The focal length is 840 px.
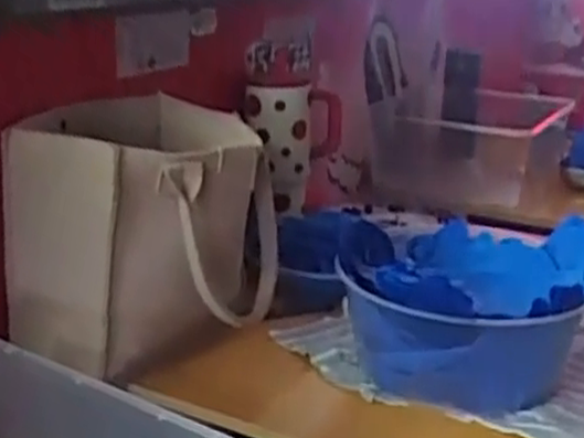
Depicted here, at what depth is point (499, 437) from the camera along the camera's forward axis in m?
0.681

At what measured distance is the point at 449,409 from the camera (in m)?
0.713

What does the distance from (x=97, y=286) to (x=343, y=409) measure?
0.235 metres

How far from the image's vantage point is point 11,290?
0.766 meters

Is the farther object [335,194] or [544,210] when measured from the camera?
[544,210]

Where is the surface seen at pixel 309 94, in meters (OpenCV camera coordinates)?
(0.022, -0.157, 1.060)

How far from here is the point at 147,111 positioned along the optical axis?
0.855m

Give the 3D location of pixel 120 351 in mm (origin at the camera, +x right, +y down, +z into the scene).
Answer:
(-149, 116, 740)

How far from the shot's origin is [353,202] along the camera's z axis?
130.9 cm

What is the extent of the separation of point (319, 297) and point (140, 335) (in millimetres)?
226

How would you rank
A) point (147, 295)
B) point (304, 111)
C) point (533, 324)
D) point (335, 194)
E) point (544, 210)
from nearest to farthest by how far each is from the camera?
point (533, 324), point (147, 295), point (304, 111), point (335, 194), point (544, 210)

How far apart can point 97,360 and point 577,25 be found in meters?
2.326

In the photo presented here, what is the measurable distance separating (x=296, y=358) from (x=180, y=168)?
0.720 ft

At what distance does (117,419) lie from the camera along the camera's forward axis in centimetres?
54.9

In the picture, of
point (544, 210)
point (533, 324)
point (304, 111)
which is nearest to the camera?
point (533, 324)

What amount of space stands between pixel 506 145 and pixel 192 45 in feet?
2.535

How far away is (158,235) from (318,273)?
239 mm

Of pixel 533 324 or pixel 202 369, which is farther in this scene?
pixel 202 369

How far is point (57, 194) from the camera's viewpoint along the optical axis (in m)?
0.718

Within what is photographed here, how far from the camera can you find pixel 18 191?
0.732 metres

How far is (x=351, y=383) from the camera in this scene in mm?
761

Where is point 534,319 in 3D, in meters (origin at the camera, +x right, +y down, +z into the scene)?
(0.190, 0.079, 0.660)
